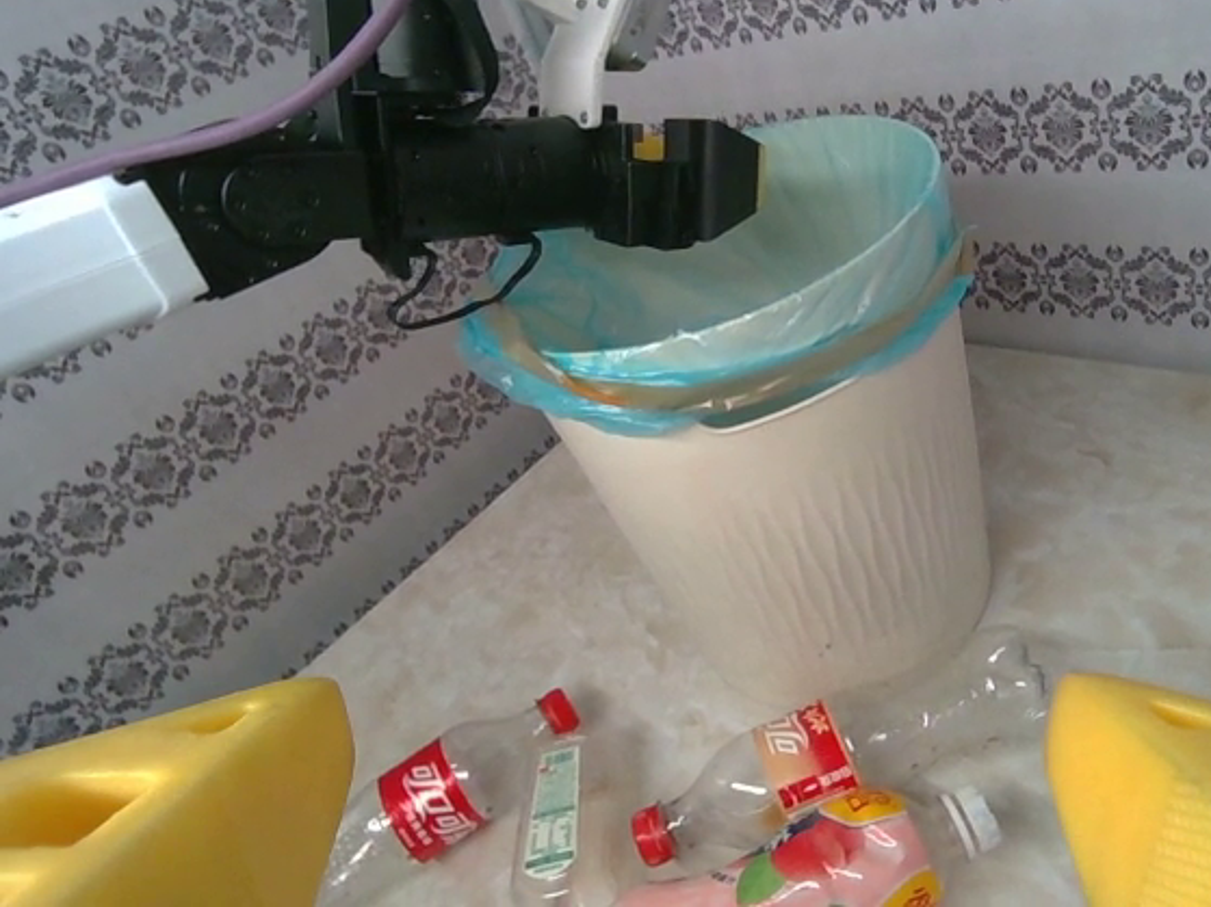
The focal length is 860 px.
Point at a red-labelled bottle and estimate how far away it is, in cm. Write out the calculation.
Location: (469, 776)
Opposite edges: (412, 753), (466, 836)
Apparent size = √((466 − 412)² + (836 − 753)²) = 99 px
Real size ≈ 6.2 cm
Distance from the camera = focal length × real size ÷ apparent size = 860 × 6.2 ÷ 99 = 53.9 cm
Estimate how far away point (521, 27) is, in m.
0.88
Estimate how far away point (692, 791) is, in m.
0.48
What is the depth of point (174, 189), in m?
0.31
